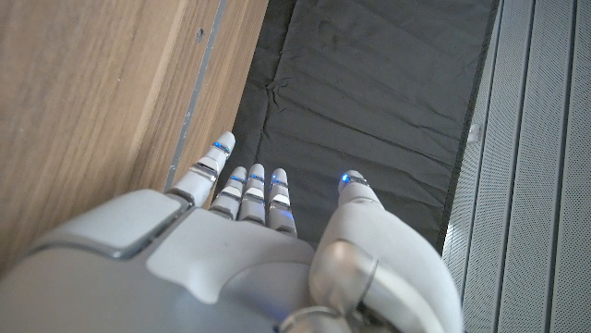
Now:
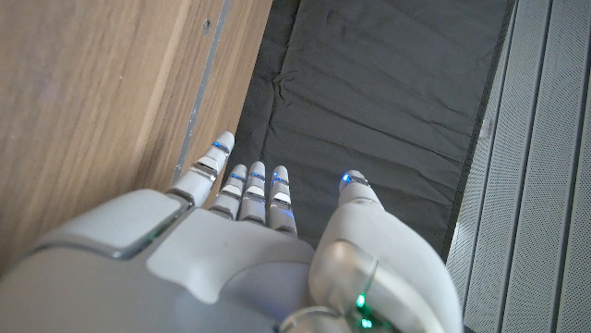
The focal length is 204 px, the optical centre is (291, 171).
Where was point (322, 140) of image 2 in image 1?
[315, 144]
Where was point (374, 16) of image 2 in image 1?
[364, 25]
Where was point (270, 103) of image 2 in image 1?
[264, 108]
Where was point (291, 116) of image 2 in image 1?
[285, 121]
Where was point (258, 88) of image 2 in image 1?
[252, 94]
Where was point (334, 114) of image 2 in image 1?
[327, 119]
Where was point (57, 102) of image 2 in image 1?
[61, 100]
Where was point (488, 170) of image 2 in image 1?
[479, 173]
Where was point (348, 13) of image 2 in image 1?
[339, 23]
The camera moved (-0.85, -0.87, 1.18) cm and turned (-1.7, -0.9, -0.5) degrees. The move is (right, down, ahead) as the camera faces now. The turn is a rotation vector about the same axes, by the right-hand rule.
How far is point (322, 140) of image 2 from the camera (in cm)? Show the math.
Match in image 1: (315, 144)
Lens distortion: small
Corrected for the turn = (315, 144) rotated by (1.7, 0.9, 0.5) degrees = (319, 138)
Shift in x = 319 - 322 = -3 px, too small to triangulate
Depth by eye ≈ 66.7 cm
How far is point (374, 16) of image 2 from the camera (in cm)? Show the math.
Match in image 1: (364, 25)
Lens distortion: small, but non-square pixels can throw off triangulation
Depth by eye ≈ 70.4 cm
